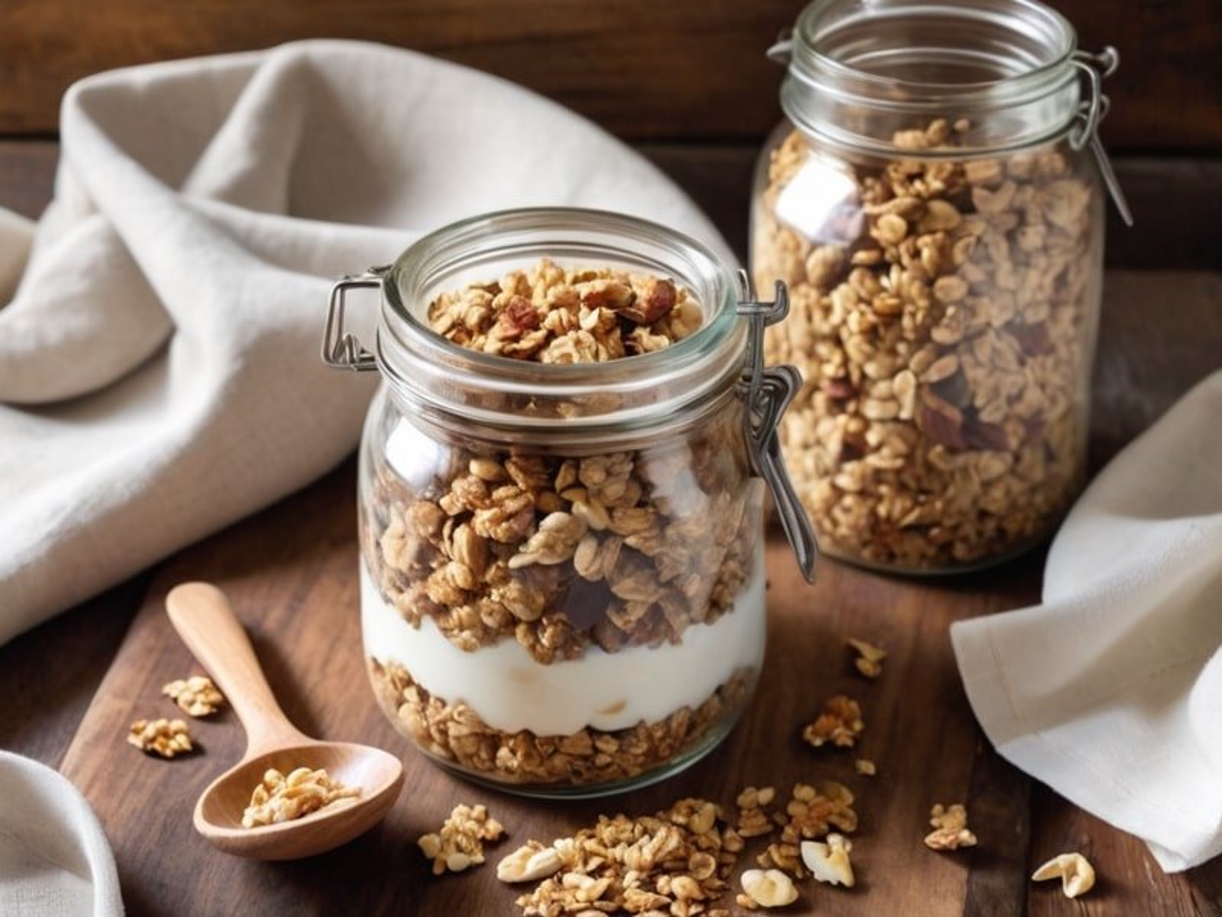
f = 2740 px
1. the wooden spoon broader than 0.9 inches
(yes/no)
Yes
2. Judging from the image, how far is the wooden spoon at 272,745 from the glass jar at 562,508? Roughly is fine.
About 4 inches
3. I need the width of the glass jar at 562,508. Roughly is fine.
About 4 inches
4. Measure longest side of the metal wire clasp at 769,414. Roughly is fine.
About 3 inches
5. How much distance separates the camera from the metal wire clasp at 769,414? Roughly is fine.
About 25 inches
